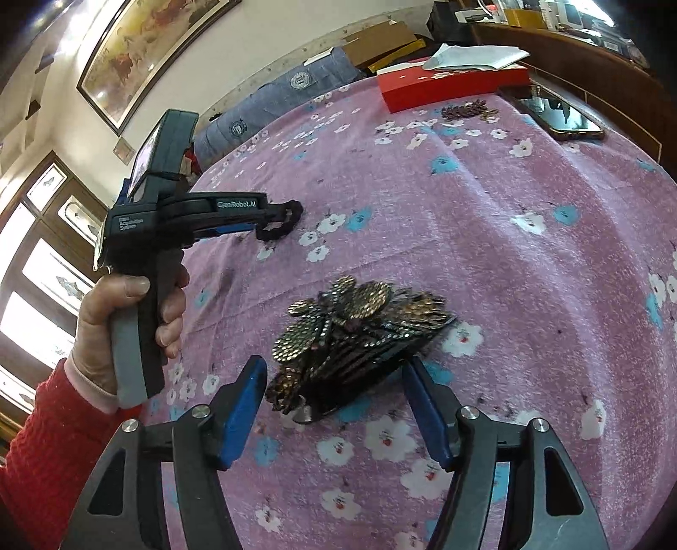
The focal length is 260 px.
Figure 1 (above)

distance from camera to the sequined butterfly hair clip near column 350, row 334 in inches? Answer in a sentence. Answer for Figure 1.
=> The picture puts the sequined butterfly hair clip near column 350, row 334 at a depth of 4.3 inches.
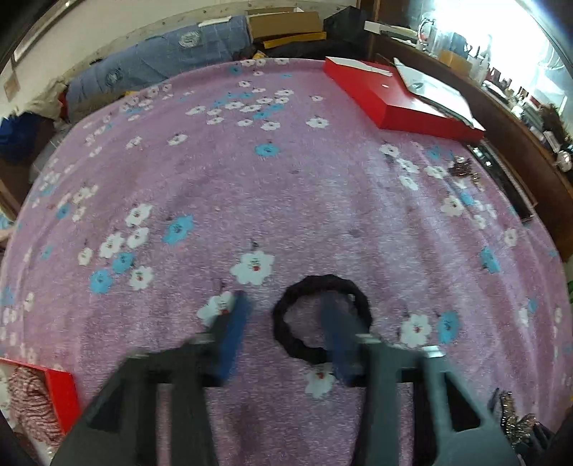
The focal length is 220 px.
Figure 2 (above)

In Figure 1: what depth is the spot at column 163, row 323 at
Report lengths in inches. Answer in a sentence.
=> From where the picture was taken, the spot at column 163, row 323 is about 6.1 inches away.
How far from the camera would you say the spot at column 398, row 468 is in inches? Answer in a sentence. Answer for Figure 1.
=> Along the camera's viewing axis, the spot at column 398, row 468 is 3.9 inches out.
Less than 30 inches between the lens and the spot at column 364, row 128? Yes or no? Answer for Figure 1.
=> yes
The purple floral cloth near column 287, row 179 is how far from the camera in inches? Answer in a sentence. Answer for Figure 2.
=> The distance from the camera to the purple floral cloth near column 287, row 179 comes out to 7.0 inches.
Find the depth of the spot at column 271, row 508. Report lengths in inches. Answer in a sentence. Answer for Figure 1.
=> Looking through the camera, the spot at column 271, row 508 is about 4.3 inches away.
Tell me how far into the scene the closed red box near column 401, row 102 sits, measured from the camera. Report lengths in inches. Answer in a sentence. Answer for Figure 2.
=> The closed red box near column 401, row 102 appears at a camera distance of 8.4 inches.
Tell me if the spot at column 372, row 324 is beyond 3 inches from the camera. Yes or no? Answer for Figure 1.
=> yes
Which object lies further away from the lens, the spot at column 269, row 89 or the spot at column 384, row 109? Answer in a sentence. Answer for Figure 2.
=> For the spot at column 269, row 89 versus the spot at column 384, row 109, the deeper object is the spot at column 269, row 89.
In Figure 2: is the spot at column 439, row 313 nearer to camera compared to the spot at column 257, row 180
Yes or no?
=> yes
